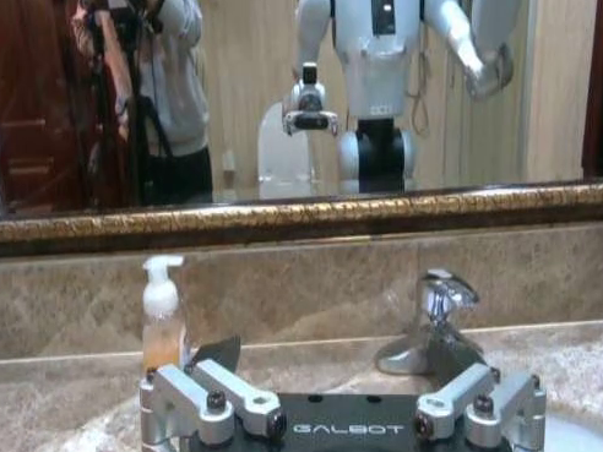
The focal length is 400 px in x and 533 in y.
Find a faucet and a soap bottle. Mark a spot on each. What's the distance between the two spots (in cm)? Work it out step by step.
Faucet: at (425, 348), depth ≈ 54.9 cm
Soap bottle: at (164, 314), depth ≈ 46.3 cm
Offset across the image ≈ 33.1 cm
Depth offset = 54.9 - 46.3 = 8.6 cm
Straight-line distance = √(offset across the image² + depth offset²) = √(33.1² + 8.6²) = 34.2 cm
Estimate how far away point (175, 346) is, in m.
0.470
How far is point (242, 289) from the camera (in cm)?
57.9
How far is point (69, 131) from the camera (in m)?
1.643
